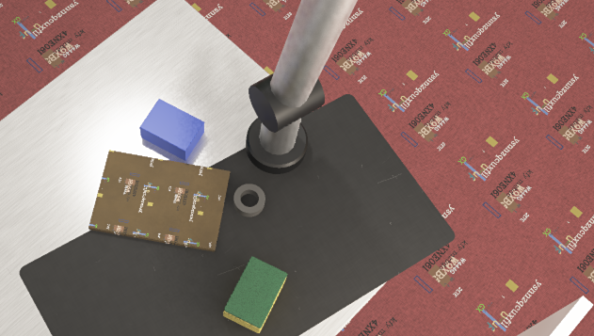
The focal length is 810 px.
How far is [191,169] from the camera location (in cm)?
140.6

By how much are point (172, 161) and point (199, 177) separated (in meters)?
0.06

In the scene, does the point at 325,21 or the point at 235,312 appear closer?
the point at 325,21

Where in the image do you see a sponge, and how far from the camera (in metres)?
[254, 295], 1.296 metres

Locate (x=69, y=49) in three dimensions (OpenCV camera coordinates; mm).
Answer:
(-715, -372, 2530)

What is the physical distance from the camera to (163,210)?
4.492 ft

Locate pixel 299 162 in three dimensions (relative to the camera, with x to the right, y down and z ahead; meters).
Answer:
(0.005, -0.010, 1.430)

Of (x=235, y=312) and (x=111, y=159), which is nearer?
(x=235, y=312)

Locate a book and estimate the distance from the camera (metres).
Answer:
[160, 200], 1.376 metres

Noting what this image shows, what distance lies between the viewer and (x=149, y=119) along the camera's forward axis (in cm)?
140.2

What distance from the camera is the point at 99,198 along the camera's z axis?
1.36m

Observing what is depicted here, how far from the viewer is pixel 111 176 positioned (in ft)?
4.54

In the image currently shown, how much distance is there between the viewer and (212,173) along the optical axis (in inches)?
55.42

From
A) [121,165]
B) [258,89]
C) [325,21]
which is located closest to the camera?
[325,21]

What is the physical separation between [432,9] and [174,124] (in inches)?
61.71

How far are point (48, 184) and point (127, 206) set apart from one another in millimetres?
144

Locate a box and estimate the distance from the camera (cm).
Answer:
(171, 129), 139.9 cm

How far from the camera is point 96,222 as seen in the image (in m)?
1.35

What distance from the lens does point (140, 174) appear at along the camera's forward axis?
139.1cm

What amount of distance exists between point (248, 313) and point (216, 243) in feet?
0.46
